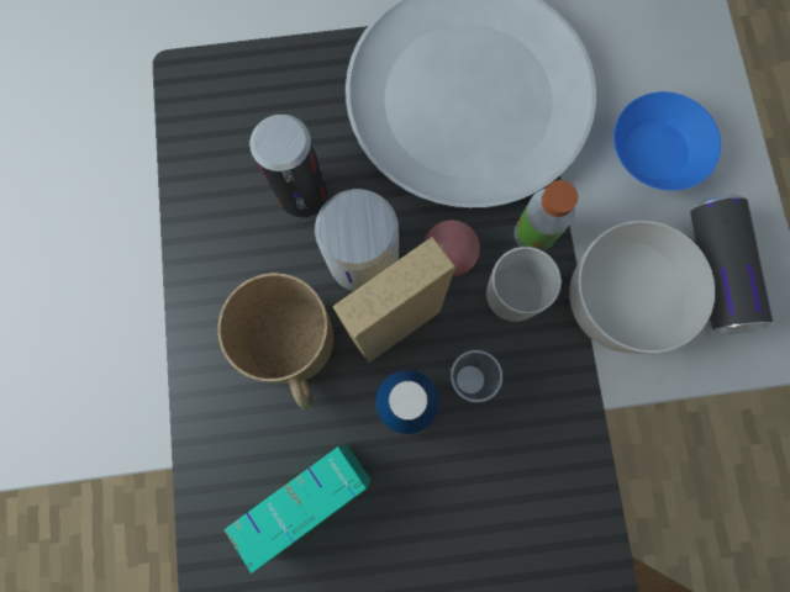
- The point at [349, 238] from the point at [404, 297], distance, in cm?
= 11.9
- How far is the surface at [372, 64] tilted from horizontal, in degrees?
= 27
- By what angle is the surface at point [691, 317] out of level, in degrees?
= 84
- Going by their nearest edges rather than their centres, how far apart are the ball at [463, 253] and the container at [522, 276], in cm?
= 1.9
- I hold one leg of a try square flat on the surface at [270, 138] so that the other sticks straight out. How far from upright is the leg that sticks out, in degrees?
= 0
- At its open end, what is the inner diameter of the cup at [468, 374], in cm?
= 4.3
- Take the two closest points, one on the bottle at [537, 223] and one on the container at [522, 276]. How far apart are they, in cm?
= 1.5
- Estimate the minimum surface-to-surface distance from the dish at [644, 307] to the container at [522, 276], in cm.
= 2.0
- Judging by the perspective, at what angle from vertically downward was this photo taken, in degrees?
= 12
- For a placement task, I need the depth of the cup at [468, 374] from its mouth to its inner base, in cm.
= 5.3
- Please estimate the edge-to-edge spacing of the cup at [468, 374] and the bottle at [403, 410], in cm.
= 1.8
